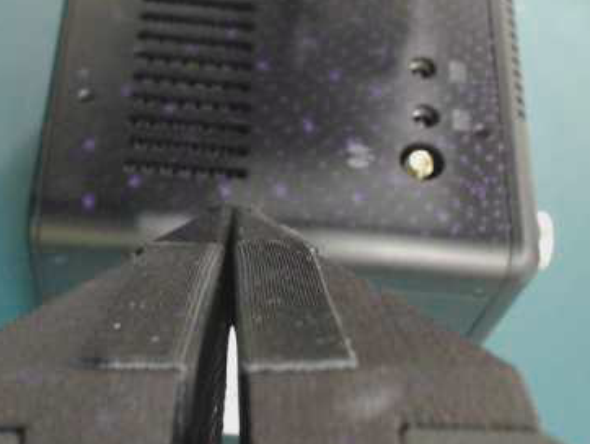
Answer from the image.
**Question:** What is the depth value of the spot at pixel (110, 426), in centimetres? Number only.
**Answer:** 8.2

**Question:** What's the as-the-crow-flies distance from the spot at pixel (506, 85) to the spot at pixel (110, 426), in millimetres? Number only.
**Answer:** 198

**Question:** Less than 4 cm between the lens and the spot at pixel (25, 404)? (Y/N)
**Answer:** N.

